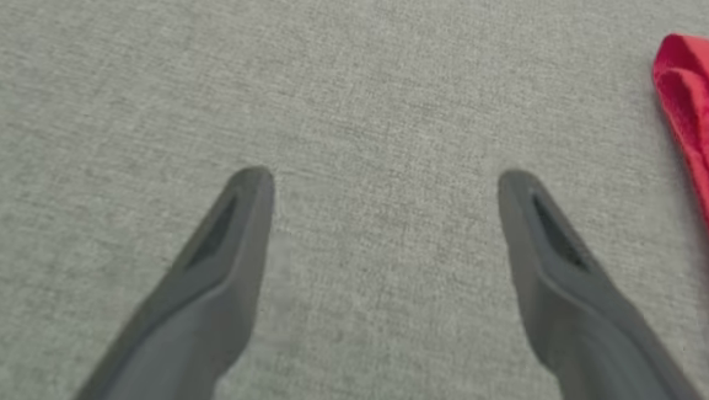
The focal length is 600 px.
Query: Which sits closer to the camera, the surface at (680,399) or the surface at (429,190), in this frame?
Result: the surface at (680,399)
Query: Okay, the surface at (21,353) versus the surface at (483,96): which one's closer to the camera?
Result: the surface at (21,353)
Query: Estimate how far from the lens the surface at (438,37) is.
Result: roughly 215 millimetres
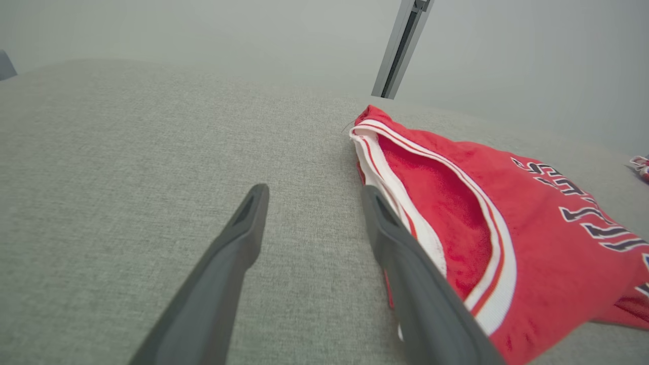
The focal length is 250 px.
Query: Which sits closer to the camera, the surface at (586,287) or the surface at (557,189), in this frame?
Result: the surface at (586,287)
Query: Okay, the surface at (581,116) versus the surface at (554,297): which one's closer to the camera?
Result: the surface at (554,297)
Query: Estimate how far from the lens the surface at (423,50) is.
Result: roughly 631 millimetres
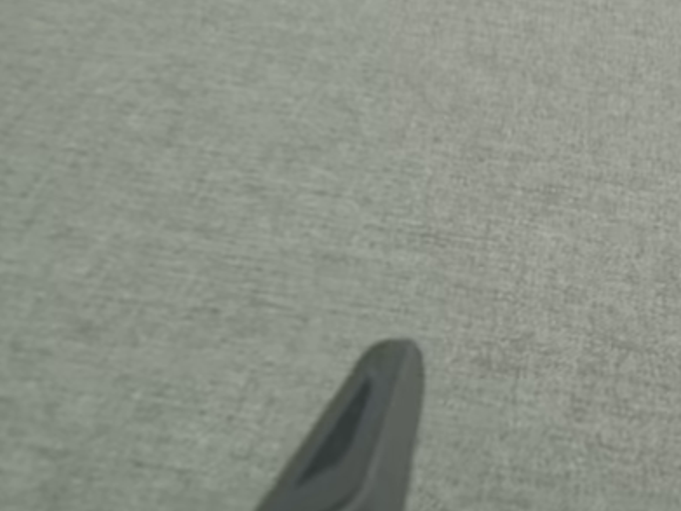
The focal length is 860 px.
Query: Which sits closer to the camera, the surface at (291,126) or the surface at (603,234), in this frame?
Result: the surface at (603,234)
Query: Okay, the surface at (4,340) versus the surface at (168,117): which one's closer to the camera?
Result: the surface at (4,340)
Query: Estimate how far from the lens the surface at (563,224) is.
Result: roughly 166 millimetres
